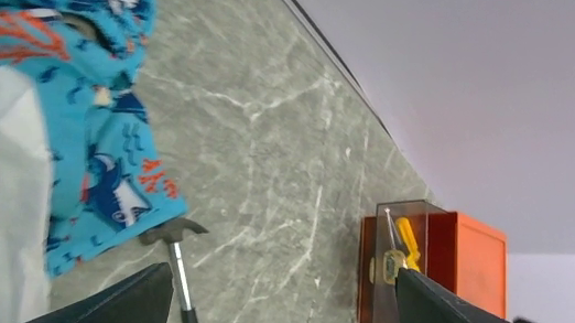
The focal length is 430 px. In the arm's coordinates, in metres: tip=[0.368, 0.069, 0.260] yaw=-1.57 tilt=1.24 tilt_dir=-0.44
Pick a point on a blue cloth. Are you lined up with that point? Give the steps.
Blue cloth: at (11, 3)
Spot straight below the gripper: (48, 279)
Offset right in the image ≈ -0.046 m
Offset up in the image ≈ 0.156 m
Image right, in the arm's axes = (cos(yaw), sin(yaw)) = (cos(-1.57), sin(-1.57)) = (0.001, -1.000)
Image up, in the arm's axes = (-sin(yaw), cos(yaw)) = (1.000, 0.001)
Move = offset right · image right + offset up · image up = -0.046 · (0.001, -1.000) + 0.156 · (1.000, 0.001) = (0.156, 0.046) m
Target = tip + move = (0.368, 0.069) + (0.156, 0.046) = (0.524, 0.115) m
Length of the move = √(0.156² + 0.046²) = 0.163 m
Lined up (within 0.02 m)? 0.163 ≥ 0.02, so no
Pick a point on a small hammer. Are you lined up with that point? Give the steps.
Small hammer: at (167, 232)
Spot straight below the gripper: (48, 279)
Offset right in the image ≈ 0.104 m
Offset up in the image ≈ 0.044 m
Image right, in the arm's axes = (cos(yaw), sin(yaw)) = (cos(-1.57), sin(-1.57)) = (0.001, -1.000)
Image up, in the arm's axes = (-sin(yaw), cos(yaw)) = (1.000, 0.001)
Move = offset right · image right + offset up · image up = 0.104 · (0.001, -1.000) + 0.044 · (1.000, 0.001) = (0.044, -0.104) m
Target = tip + move = (0.368, 0.069) + (0.044, -0.104) = (0.412, -0.035) m
Length of the move = √(0.044² + (-0.104)²) = 0.113 m
Lined up (within 0.02 m)? 0.113 ≥ 0.02, so no
